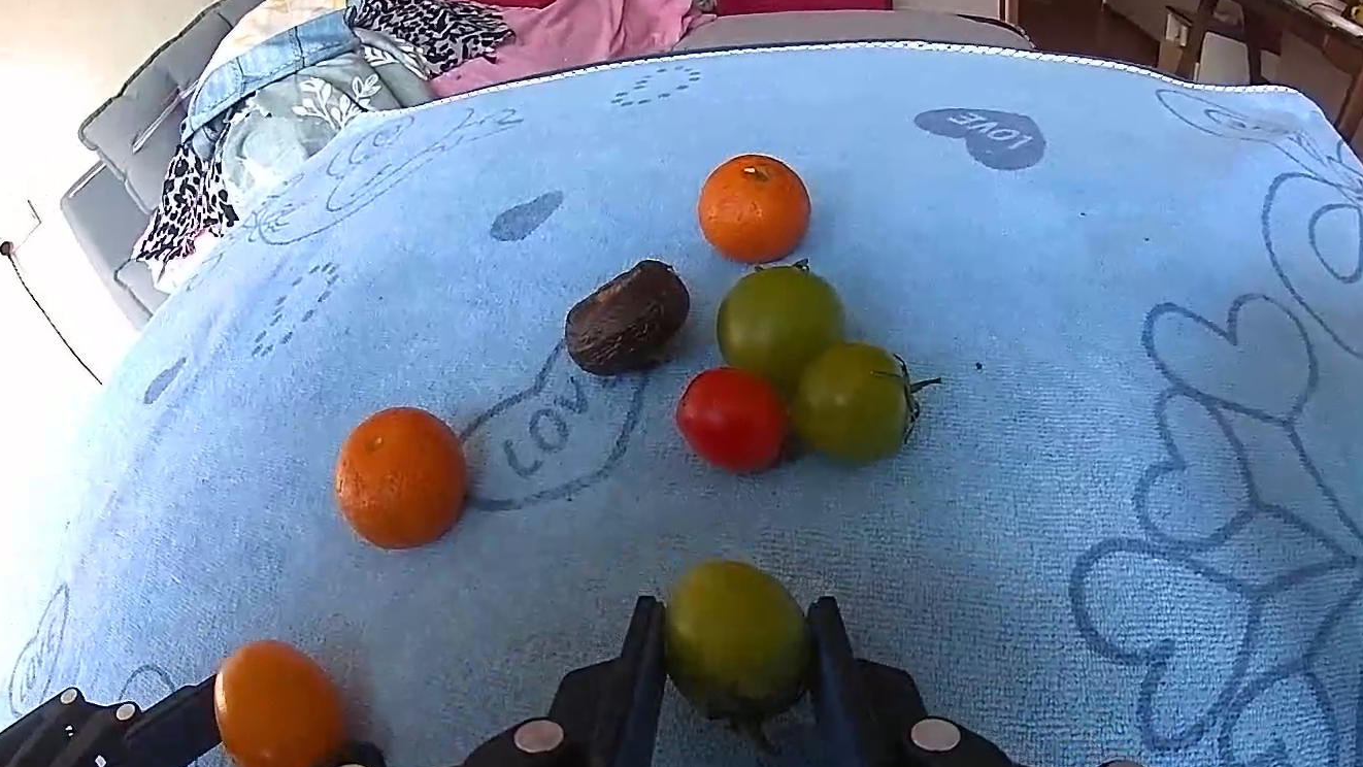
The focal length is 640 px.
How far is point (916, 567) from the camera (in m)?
0.141
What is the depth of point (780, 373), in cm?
16.0
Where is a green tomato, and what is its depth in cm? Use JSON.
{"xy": [736, 637], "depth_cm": 10.7}
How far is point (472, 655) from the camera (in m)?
0.144
